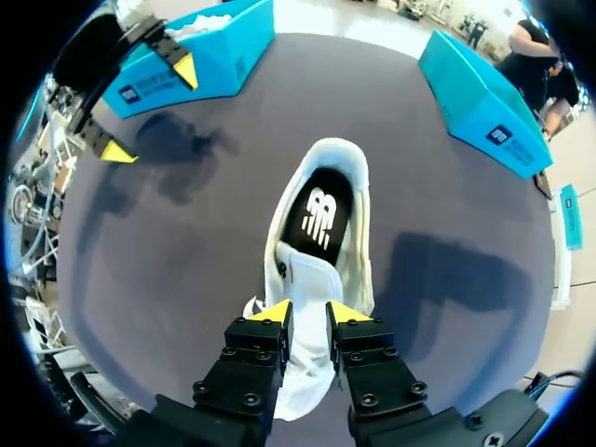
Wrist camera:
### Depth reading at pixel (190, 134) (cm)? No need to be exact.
25

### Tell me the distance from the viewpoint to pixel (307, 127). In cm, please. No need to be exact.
26

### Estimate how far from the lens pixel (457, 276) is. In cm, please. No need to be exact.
23

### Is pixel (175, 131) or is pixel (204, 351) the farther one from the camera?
pixel (175, 131)

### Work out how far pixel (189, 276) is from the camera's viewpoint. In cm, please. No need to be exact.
21

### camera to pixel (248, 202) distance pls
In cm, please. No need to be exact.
24

